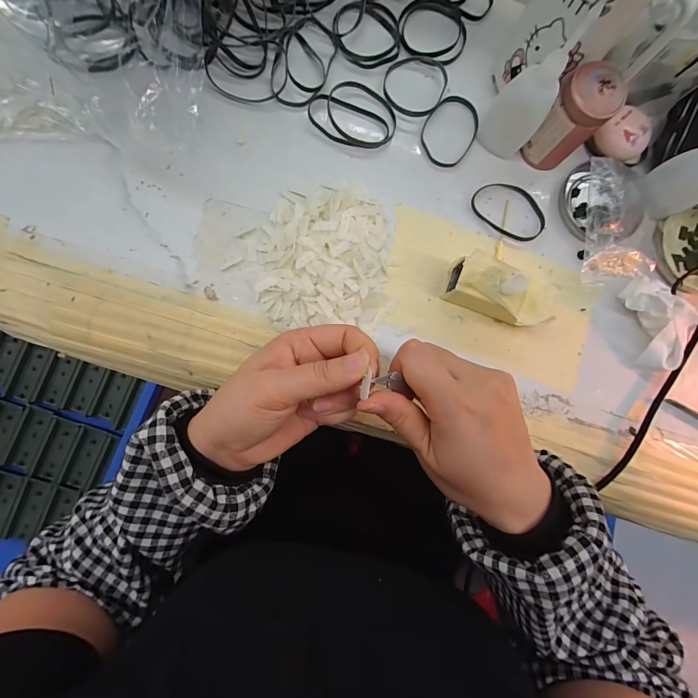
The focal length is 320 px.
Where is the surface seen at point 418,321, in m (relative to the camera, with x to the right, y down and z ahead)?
(0.061, -0.024, 0.282)

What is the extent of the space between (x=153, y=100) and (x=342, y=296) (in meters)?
0.21

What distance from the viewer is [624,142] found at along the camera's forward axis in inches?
11.51

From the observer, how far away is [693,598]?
0.44 meters

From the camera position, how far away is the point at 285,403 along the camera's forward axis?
0.18 meters

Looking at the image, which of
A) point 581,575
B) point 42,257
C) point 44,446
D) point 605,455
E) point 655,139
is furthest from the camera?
point 44,446

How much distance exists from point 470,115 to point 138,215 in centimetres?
31.1

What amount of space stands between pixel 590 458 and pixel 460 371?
0.20 m

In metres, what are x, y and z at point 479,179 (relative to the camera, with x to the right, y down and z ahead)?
(0.121, -0.157, 0.297)

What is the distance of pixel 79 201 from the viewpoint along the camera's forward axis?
266 millimetres

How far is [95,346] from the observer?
255 millimetres

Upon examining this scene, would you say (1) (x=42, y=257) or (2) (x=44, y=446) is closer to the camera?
(1) (x=42, y=257)

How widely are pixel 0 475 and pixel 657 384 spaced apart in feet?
2.82

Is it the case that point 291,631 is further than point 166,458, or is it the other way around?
point 291,631

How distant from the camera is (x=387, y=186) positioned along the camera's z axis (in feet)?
0.96

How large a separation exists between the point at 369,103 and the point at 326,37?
76mm

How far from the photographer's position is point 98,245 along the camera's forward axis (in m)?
0.27

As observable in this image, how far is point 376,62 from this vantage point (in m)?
0.30

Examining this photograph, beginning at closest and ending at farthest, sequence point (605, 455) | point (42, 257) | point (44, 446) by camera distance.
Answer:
1. point (42, 257)
2. point (605, 455)
3. point (44, 446)

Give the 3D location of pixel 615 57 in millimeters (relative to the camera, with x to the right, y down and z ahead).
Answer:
(231, -253, 279)

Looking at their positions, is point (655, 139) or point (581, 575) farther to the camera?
point (655, 139)

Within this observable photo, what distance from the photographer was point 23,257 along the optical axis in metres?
0.26

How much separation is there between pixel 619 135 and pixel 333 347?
0.33 m
